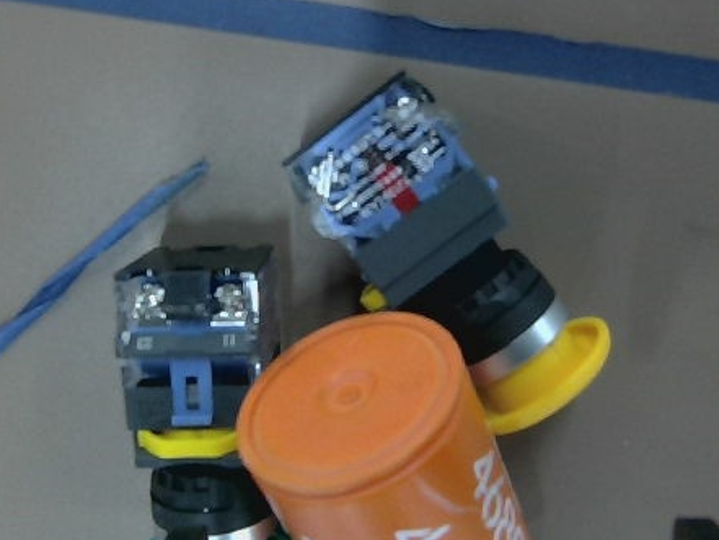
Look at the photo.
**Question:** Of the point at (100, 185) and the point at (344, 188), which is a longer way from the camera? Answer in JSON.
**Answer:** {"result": "point at (100, 185)"}

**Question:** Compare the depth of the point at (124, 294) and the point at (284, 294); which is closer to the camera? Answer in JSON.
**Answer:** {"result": "point at (124, 294)"}

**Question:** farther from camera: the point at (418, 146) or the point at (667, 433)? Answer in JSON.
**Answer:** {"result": "point at (667, 433)"}

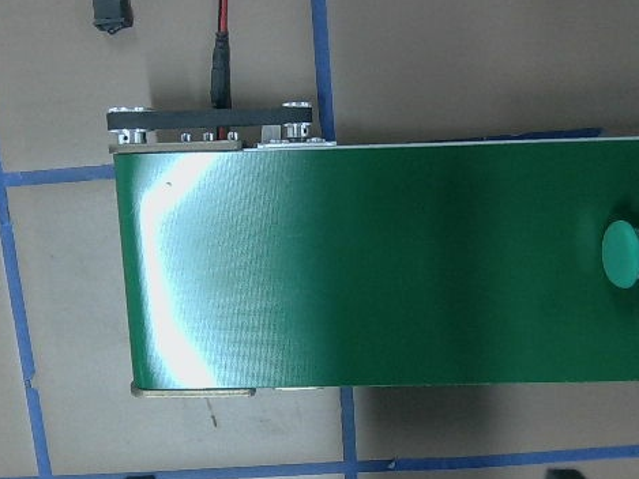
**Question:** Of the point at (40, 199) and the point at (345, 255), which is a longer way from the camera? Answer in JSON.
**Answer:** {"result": "point at (40, 199)"}

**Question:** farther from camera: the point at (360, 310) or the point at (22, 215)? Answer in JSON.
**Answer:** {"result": "point at (22, 215)"}

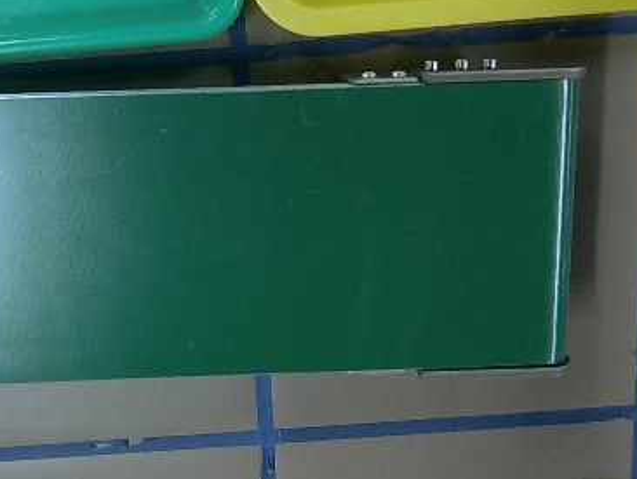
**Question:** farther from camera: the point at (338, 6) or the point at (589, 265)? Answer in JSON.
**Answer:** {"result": "point at (589, 265)"}

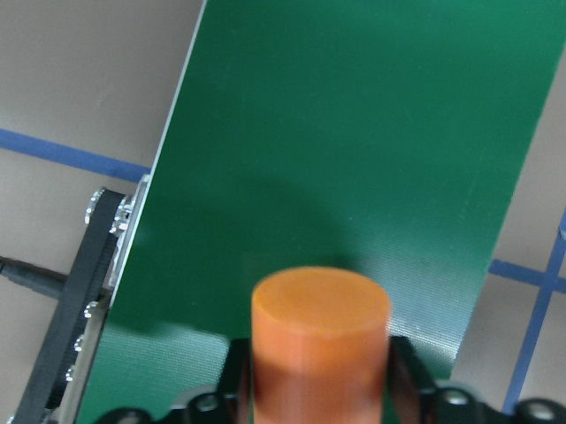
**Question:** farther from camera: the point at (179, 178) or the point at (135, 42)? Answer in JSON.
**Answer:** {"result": "point at (135, 42)"}

